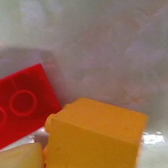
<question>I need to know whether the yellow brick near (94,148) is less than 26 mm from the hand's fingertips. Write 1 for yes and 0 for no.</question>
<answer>1</answer>
